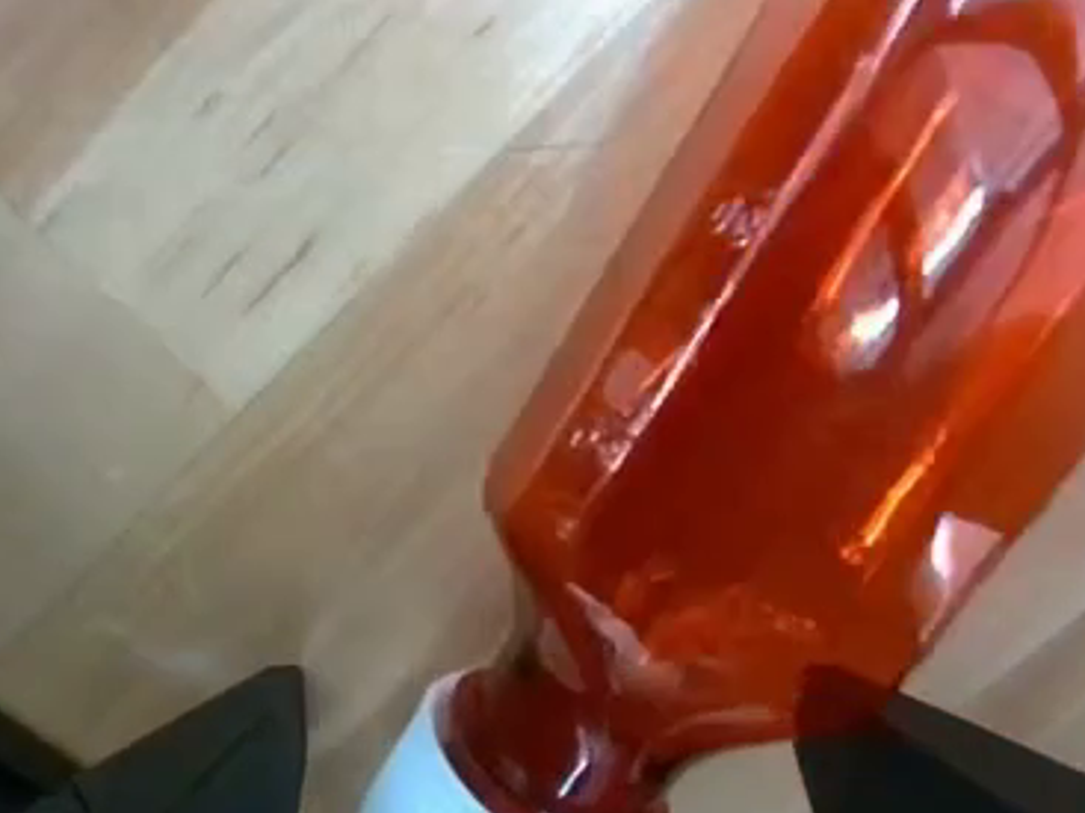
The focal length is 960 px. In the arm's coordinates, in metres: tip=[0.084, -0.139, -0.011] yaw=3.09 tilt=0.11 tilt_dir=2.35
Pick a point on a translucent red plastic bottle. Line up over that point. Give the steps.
Translucent red plastic bottle: at (876, 376)
Where the gripper would land: (558, 698)
Gap right in the image ≈ 0.026 m
Gap up in the image ≈ 0.039 m
Image right, in the arm's axes = (cos(yaw), sin(yaw)) = (cos(3.09), sin(3.09)) = (-0.999, 0.052)
Image up, in the arm's axes = (-sin(yaw), cos(yaw)) = (-0.052, -0.999)
Move = gap right · image right + gap up · image up = 0.026 · (-0.999, 0.052) + 0.039 · (-0.052, -0.999) = (-0.028, -0.038) m
New position = tip + move = (0.084, -0.139) + (-0.028, -0.038) = (0.056, -0.177) m
Distance to move = √((-0.028)² + (-0.038)²) = 0.047 m
Lined up to begin with (within 0.02 m)? 0.047 ≥ 0.02, so no
